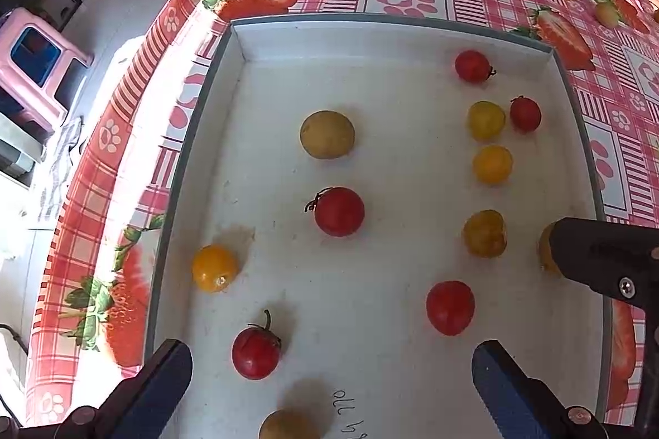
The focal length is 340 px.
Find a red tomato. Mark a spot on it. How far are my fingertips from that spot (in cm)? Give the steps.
Where the fingertips would meet: at (331, 333), depth ≈ 13.1 cm
Red tomato: at (338, 212), depth ≈ 15.3 cm
Forward = object depth - fingertip depth = 15.3 - 13.1 = 2.2 cm
Right of the fingertips ≈ 0.4 cm
Down from the fingertips ≈ -4.9 cm
Total distance = sqrt(forward^2 + right^2 + down^2) = sqrt(2.2^2 + 0.4^2 + (-4.9)^2) = 5.4 cm
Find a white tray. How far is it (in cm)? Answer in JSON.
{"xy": [239, 47], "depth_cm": 19.4}
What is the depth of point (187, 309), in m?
0.164
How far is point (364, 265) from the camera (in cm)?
16.5
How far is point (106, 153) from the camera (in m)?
0.156
